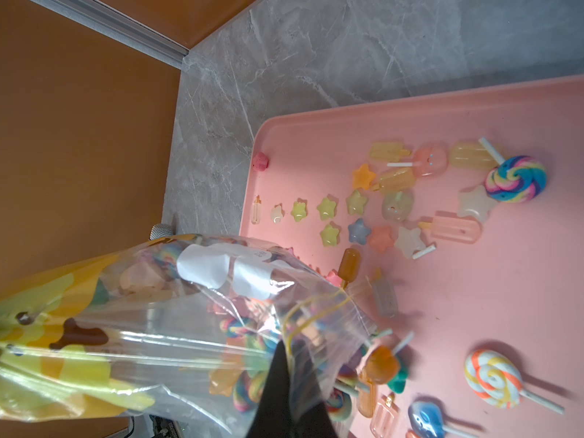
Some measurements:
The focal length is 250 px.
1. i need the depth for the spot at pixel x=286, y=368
Maybe 7.8cm.
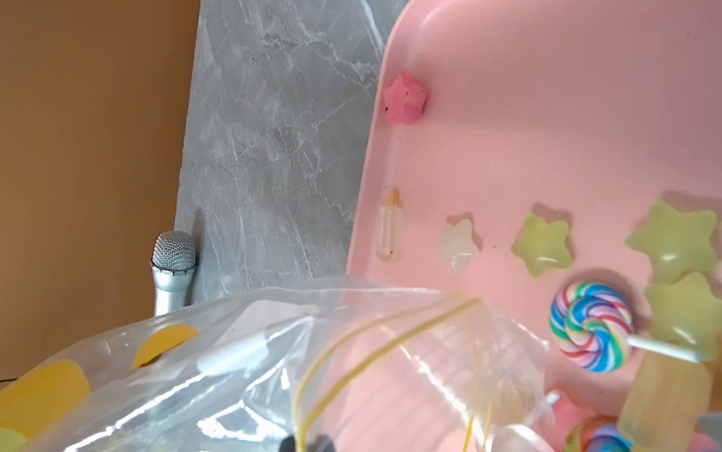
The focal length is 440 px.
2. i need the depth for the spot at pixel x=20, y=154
Maybe 48.4cm.
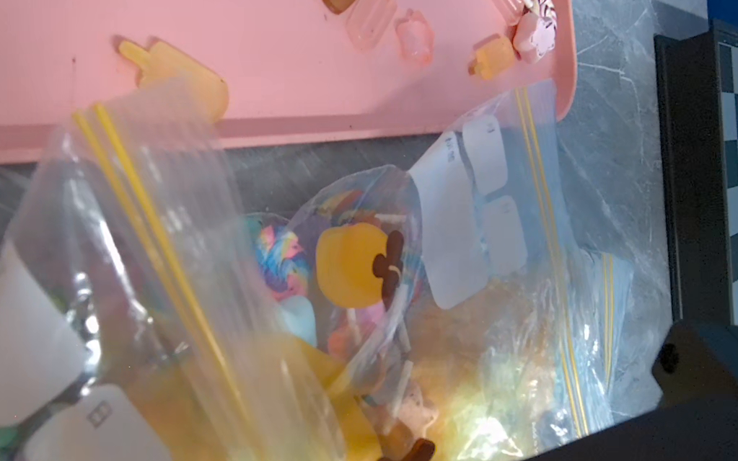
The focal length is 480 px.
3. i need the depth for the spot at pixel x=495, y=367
Maybe 19.9cm.
